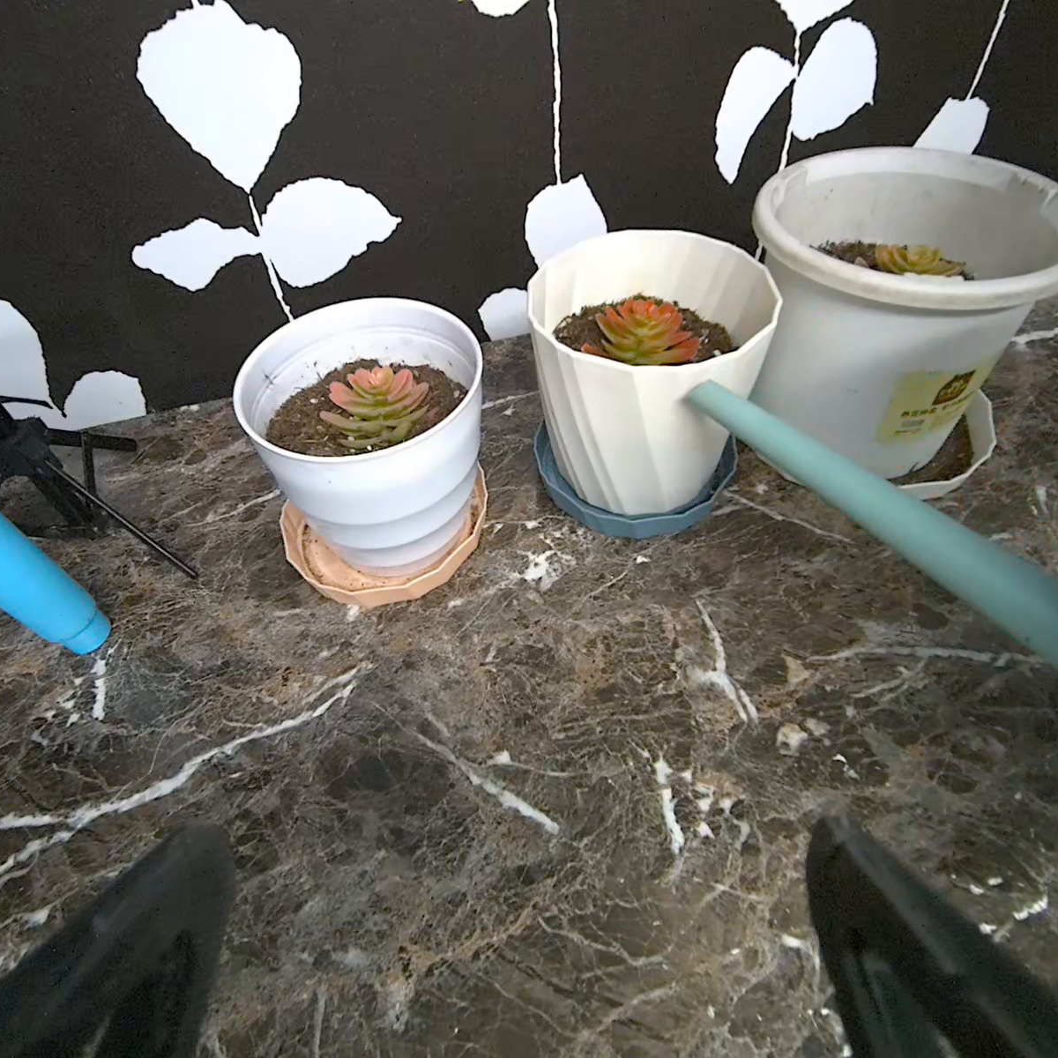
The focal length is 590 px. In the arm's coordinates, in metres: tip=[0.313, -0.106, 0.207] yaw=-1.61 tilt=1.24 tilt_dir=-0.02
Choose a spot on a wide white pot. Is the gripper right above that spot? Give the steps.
Wide white pot: pixel (385, 504)
Going straight down, the gripper lands at: (554, 1011)
Gap right in the picture ≈ -0.072 m
Gap up in the picture ≈ 0.181 m
Picture right, in the arm's axes = (cos(yaw), sin(yaw)) = (cos(-1.61), sin(-1.61)) = (-0.039, -0.999)
Picture up, in the arm's axes = (-sin(yaw), cos(yaw)) = (0.999, -0.039)
Move = gap right · picture right + gap up · picture up = -0.072 · (-0.039, -0.999) + 0.181 · (0.999, -0.039) = (0.184, 0.065) m
Target = tip + move = (0.313, -0.106) + (0.184, 0.065) = (0.497, -0.041) m
Distance to move = √(0.184² + 0.065²) = 0.195 m
Lined up (within 0.02 m)? 0.195 ≥ 0.02, so no
